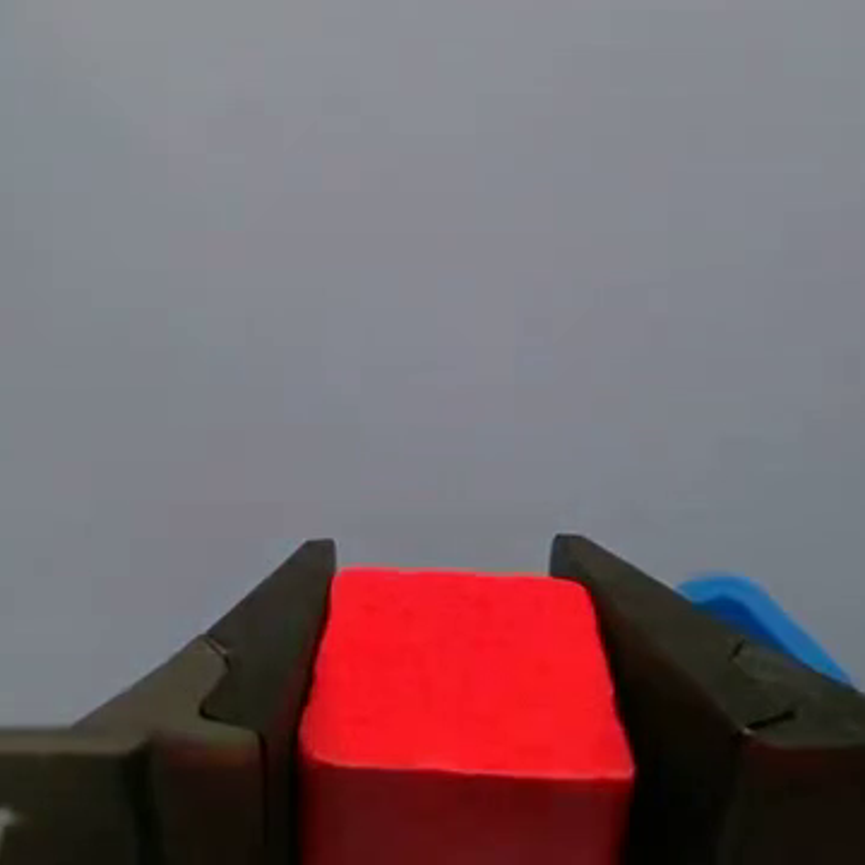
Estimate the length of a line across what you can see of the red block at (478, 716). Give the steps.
Physical size ≈ 2.9 cm
Endpoints: (301, 716), (618, 716)
Apparent size = 618 - 301 = 317 px
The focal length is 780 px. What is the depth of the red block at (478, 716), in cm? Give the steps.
Depth = focal length × physical size / apparent size = 780 × 2.9 / 317 = 7.1 cm
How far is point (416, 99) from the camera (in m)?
0.280
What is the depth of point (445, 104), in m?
0.276
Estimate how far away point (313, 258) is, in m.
0.263
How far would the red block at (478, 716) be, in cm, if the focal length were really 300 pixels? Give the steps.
Depth = focal length × physical size / apparent size = 300 × 2.9 / 317 = 2.7 cm
